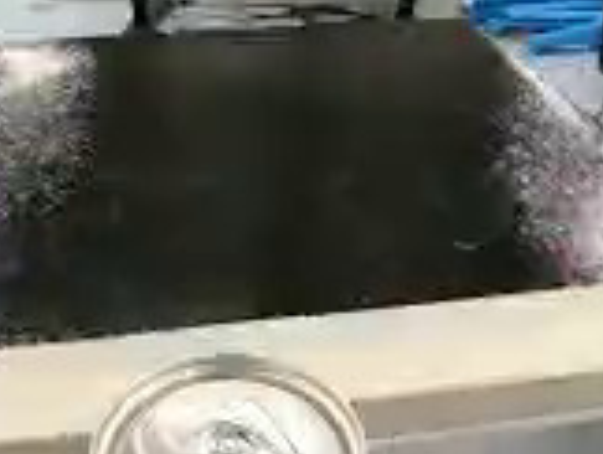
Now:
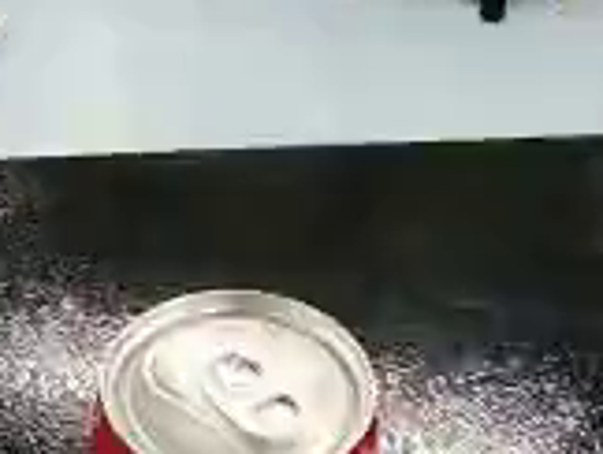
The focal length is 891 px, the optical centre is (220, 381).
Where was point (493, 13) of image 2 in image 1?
hidden
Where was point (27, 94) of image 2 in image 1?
out of view
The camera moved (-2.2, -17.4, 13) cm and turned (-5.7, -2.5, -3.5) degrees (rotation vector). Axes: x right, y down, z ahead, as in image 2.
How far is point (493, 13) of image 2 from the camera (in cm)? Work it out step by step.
Match in image 1: hidden, so can't triangulate
Depth by eye ≈ 246.5 cm
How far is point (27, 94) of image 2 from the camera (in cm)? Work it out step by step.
Match in image 1: out of view, so can't triangulate
Depth by eye ≈ 209.5 cm
